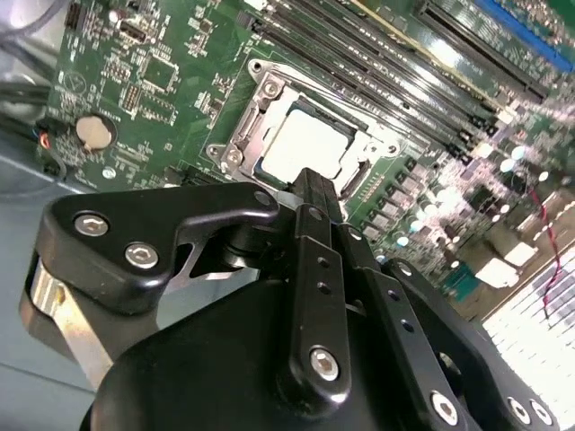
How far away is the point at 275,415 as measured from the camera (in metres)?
0.058

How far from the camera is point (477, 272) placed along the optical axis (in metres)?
0.232

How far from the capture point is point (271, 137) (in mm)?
208

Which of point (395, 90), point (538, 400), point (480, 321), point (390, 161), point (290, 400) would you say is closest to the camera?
point (290, 400)

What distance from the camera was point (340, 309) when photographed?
7.8 centimetres

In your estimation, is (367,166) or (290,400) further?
(367,166)

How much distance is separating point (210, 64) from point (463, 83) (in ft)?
0.462

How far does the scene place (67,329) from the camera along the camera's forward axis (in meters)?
0.071

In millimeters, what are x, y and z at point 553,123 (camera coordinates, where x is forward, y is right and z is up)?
(212, 161, 54)

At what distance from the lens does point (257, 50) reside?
0.627 ft

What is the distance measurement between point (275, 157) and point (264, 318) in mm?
148

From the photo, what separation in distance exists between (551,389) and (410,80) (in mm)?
373

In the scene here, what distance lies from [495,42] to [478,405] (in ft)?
0.613

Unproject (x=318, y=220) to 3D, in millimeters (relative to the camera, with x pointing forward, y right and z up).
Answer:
(117, 11, -2)

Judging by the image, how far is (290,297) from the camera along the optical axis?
7.9 cm

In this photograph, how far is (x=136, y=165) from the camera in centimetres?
22.4

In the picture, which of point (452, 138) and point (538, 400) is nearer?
point (538, 400)

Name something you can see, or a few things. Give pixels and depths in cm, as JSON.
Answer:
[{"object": "chip", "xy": [305, 146], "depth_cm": 20.9}]
